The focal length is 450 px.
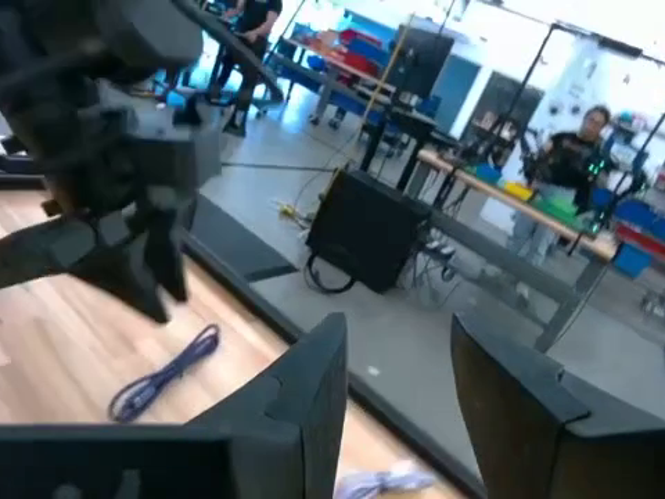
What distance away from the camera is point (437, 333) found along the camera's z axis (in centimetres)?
258.5

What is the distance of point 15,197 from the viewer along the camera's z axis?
616 millimetres

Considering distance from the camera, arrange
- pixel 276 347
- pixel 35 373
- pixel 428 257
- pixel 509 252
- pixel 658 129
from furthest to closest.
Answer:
pixel 658 129 → pixel 428 257 → pixel 509 252 → pixel 276 347 → pixel 35 373

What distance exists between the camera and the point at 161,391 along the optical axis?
422 mm

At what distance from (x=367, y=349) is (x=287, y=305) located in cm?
45.0

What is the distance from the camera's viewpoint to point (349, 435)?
1.512 ft

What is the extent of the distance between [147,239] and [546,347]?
8.942ft

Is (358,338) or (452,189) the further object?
(452,189)

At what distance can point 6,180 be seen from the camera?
0.622 meters

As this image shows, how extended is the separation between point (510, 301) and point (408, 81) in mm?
1737

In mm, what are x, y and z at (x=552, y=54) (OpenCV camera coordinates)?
(2231, -1975, 4403)

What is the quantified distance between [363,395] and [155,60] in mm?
395

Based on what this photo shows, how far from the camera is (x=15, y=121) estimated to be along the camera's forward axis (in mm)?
260

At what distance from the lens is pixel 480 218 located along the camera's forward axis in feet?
11.699

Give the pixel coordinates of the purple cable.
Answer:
(165, 377)

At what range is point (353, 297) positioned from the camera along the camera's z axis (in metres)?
2.580

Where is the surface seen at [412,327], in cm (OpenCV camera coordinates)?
(45.6, 44.3, 252.5)

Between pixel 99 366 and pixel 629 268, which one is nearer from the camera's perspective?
pixel 99 366
